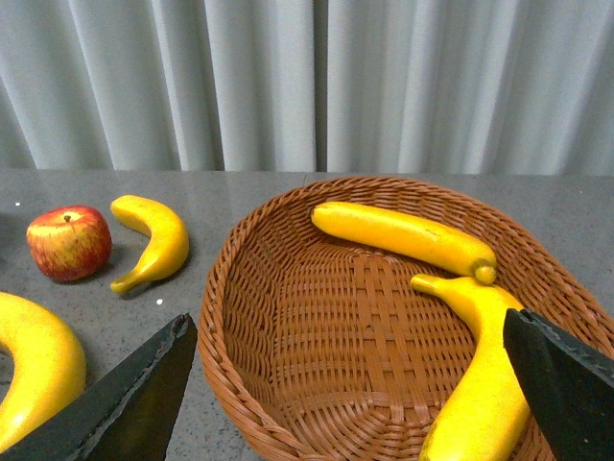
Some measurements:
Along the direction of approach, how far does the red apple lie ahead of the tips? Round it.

9 in

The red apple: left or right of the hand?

Left

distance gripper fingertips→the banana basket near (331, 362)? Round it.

7 in

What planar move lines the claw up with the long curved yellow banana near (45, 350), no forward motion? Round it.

Left: 7 in, then down: 5 in

